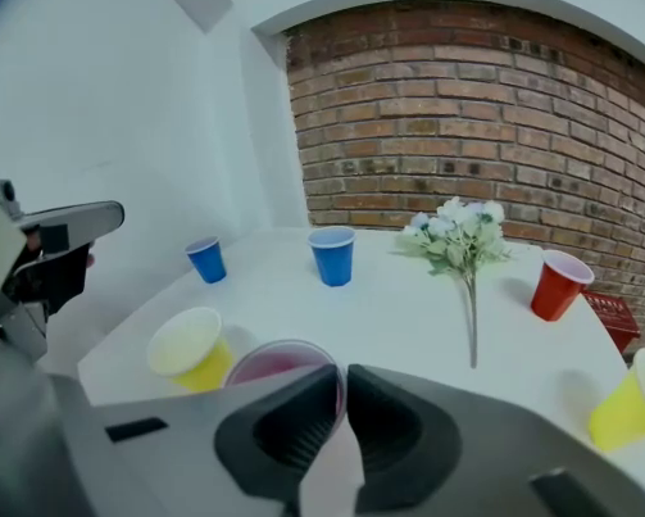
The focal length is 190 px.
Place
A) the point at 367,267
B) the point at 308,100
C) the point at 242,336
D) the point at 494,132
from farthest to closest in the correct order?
the point at 308,100 > the point at 494,132 > the point at 367,267 > the point at 242,336

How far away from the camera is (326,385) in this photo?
3.51 inches

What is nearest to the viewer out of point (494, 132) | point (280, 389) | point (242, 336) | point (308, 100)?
point (280, 389)

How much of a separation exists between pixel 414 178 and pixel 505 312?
0.492 m

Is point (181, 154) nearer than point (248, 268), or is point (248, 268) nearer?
point (248, 268)

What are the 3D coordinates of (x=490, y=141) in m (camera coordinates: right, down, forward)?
(0.475, -0.352, 0.394)

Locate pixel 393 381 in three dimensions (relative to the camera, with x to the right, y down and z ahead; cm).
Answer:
(3.2, 5.7, 7.6)

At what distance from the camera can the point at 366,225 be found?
27.36 inches

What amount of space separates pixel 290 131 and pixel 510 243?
0.757 m

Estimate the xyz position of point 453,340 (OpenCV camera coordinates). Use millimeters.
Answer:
(143, 90, 173)

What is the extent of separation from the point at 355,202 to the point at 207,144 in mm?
530

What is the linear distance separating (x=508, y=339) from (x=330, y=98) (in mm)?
755

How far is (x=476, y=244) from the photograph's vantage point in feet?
0.851

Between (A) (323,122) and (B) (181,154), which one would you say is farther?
(A) (323,122)

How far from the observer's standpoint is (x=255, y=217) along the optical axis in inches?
25.00

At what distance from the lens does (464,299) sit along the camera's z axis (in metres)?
0.222

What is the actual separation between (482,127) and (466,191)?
203 millimetres

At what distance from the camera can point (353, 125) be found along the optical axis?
55.3cm

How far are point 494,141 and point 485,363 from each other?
61.5cm

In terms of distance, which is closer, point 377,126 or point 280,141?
point 377,126

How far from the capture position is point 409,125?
1.585ft

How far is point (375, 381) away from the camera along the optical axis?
7.8cm

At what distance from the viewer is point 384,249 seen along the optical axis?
38.2cm
